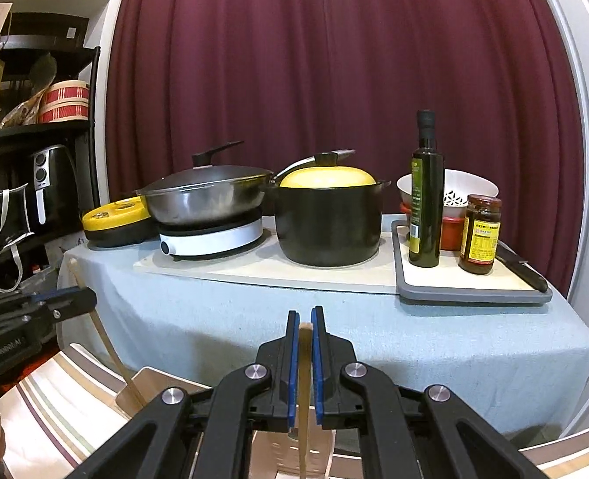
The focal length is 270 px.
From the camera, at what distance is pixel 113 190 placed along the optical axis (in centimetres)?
97.5

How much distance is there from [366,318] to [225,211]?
1.094 feet

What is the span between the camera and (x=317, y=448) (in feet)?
0.552

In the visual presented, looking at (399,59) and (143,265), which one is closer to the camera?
(143,265)

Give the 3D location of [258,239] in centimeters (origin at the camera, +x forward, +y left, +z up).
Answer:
(65.6, 8.8, 0.0)

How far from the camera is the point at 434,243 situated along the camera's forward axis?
0.412m

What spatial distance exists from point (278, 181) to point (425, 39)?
2.128 feet

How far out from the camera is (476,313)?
323 mm

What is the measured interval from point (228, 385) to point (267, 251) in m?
0.515

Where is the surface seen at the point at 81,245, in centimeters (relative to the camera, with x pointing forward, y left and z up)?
(64.5, 67.1, -0.9)

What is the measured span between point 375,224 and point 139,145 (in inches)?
39.78

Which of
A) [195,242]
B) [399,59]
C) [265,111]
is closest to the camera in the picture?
[195,242]

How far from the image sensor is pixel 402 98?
666 millimetres

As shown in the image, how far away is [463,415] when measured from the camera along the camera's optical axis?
4.6cm

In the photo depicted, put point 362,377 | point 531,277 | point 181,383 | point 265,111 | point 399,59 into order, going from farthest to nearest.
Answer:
point 265,111 → point 399,59 → point 531,277 → point 181,383 → point 362,377

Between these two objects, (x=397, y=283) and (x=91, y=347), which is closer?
(x=397, y=283)

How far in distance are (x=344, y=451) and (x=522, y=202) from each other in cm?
79.5

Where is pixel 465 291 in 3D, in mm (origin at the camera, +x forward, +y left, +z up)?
(337, -255, -75)

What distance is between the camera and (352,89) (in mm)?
694

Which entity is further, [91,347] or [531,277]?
[91,347]

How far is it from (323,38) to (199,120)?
1.712ft

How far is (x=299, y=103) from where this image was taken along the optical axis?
31.77 inches

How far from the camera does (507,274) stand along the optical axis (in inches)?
14.25
